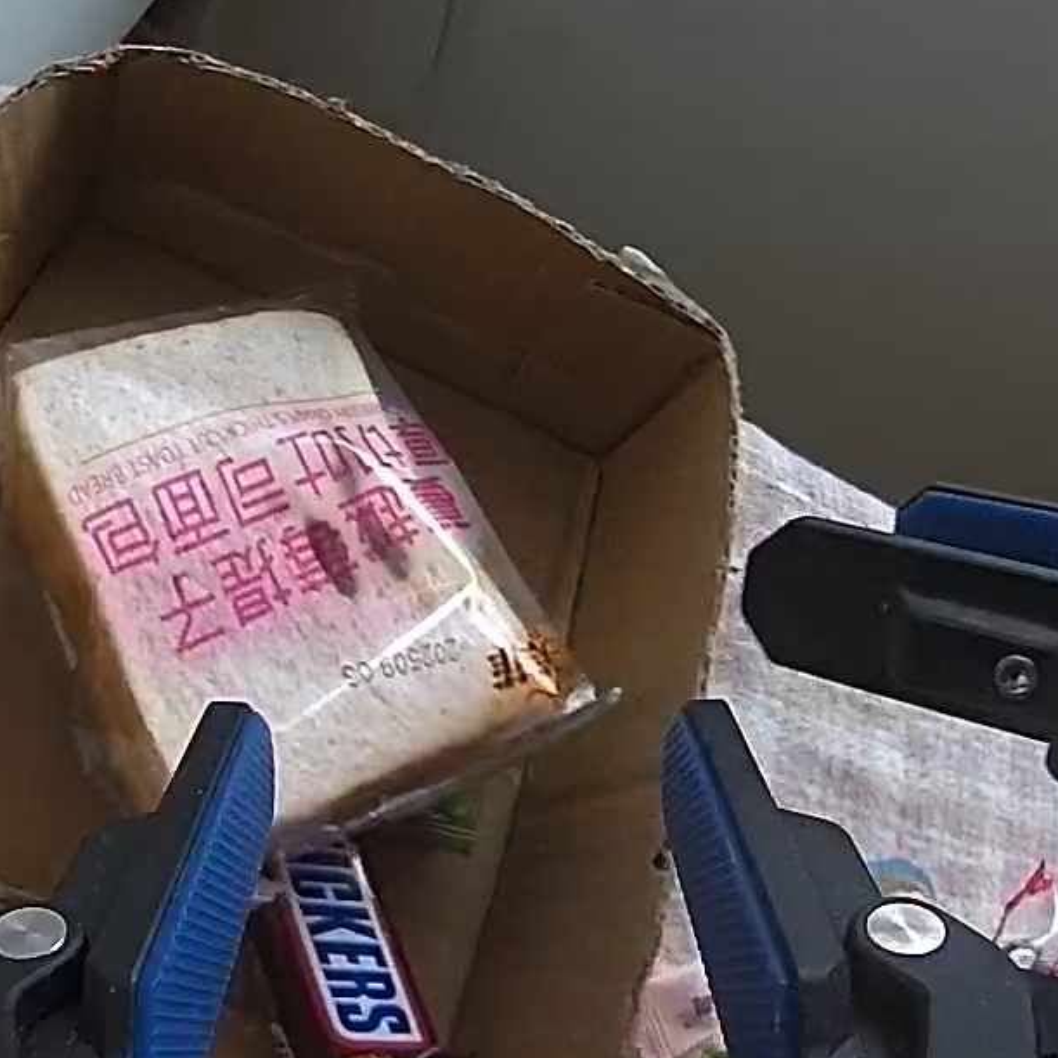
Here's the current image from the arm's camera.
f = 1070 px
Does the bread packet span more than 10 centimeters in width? no
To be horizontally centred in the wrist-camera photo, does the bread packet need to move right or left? right
